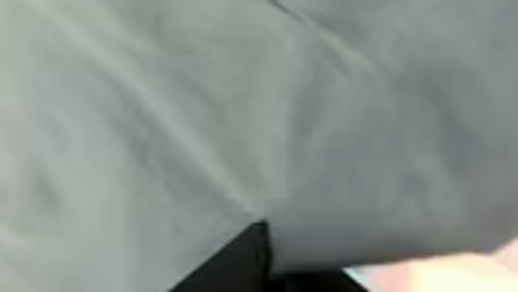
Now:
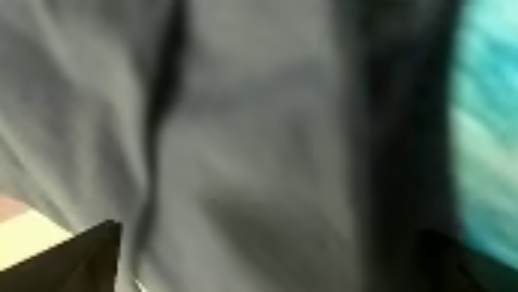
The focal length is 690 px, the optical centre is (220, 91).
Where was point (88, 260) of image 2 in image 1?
on the gripper
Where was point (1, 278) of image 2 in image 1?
on the gripper
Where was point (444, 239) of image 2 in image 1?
on the gripper
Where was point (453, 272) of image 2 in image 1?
on the gripper
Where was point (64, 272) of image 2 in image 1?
on the gripper
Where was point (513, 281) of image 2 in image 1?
on the gripper
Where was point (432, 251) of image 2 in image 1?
on the gripper
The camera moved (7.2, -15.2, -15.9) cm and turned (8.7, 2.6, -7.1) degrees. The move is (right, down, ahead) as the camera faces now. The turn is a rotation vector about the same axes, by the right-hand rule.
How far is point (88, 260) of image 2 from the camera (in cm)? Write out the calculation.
Same point in image 1: it moves with the camera, so can't triangulate
Depth ~ 14.0 cm
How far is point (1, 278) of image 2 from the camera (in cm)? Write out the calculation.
Same point in image 1: it moves with the camera, so can't triangulate
Depth ~ 12.4 cm
